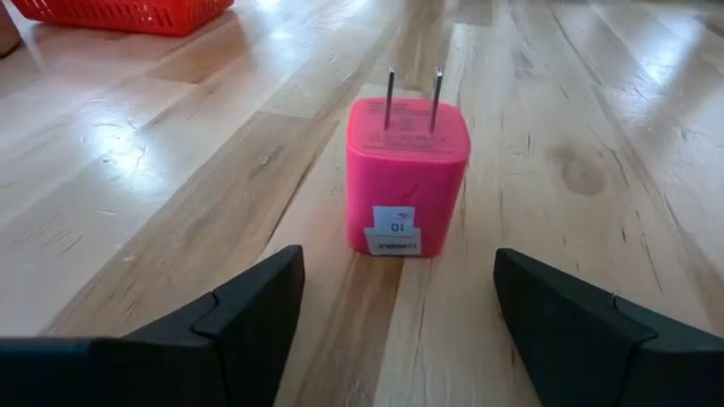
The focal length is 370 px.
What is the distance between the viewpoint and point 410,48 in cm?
24.0

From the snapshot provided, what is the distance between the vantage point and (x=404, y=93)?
0.631ft

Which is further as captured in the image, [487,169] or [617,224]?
[487,169]

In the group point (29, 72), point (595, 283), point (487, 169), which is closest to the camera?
point (595, 283)

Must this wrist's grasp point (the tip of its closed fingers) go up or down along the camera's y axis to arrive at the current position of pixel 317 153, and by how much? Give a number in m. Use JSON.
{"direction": "up", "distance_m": 0.041}

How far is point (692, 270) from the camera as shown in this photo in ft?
0.354

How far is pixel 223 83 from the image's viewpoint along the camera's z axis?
19.4 cm

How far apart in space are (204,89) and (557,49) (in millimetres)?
229

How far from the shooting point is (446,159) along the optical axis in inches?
3.39

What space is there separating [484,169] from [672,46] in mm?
232

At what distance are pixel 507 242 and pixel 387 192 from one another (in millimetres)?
48

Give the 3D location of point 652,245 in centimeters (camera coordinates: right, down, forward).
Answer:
(9.2, 1.3, 11.5)

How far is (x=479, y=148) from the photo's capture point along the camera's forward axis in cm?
15.6

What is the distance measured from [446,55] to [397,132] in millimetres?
166

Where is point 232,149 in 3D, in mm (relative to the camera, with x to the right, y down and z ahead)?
(-54, -23, 149)

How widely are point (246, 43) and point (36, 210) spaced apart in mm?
164

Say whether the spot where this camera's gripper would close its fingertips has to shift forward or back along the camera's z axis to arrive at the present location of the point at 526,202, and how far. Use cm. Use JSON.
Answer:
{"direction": "forward", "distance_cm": 2.1}

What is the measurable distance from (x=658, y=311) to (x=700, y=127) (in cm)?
13.3

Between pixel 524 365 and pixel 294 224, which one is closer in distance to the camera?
pixel 524 365

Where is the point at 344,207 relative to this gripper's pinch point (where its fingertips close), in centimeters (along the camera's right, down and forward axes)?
(-1.7, -1.9, 1.5)

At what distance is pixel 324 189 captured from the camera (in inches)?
5.19

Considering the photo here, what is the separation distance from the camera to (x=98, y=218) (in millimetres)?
116

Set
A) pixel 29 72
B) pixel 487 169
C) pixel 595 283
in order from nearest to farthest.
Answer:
pixel 595 283
pixel 487 169
pixel 29 72

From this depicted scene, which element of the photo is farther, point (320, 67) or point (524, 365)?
point (320, 67)

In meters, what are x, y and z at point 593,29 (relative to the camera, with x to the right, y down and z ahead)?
(0.179, -0.138, 0.284)

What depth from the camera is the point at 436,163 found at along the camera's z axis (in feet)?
0.282

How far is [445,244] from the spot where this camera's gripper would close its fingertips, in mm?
17
